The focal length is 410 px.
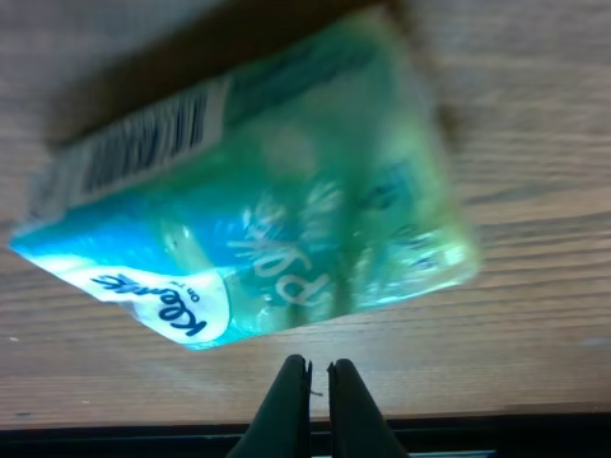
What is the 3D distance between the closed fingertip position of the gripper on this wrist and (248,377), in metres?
0.11

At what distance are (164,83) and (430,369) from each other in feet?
0.55

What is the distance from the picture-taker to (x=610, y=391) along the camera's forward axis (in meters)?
0.22

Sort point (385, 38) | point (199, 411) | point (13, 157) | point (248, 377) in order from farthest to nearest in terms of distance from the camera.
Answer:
point (199, 411), point (248, 377), point (13, 157), point (385, 38)

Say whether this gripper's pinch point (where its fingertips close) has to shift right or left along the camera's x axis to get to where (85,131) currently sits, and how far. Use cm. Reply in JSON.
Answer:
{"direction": "left", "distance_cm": 5.0}

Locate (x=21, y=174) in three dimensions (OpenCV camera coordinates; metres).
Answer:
(-0.063, -0.012, 0.096)

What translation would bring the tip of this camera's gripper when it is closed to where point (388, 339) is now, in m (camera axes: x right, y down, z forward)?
(0.027, 0.009, 0.068)

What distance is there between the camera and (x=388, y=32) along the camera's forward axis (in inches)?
2.56

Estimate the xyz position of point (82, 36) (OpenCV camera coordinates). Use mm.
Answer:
(-37, -32, 71)

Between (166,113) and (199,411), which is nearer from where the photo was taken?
(166,113)

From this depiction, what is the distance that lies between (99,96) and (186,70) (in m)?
0.02

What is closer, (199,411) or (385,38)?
(385,38)

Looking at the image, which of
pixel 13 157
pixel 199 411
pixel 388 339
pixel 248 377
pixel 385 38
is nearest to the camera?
pixel 385 38

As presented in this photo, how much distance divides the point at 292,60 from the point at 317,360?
140mm

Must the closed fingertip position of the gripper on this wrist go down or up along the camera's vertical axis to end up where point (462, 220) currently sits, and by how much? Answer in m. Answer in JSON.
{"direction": "up", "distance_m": 0.037}

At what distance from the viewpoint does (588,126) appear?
0.08m

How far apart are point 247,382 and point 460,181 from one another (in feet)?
0.49

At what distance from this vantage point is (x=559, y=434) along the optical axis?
25.0 cm

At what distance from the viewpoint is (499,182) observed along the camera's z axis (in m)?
0.10

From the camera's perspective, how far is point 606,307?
5.66 inches

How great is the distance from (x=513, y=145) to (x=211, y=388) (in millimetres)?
178

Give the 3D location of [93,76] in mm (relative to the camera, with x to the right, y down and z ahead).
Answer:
(-38, -28, 77)

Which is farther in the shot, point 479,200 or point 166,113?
point 479,200

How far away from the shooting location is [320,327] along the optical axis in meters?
0.15

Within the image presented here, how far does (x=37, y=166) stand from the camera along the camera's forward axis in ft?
0.31

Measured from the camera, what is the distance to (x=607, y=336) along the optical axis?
0.535 ft

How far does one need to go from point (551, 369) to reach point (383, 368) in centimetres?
8.4
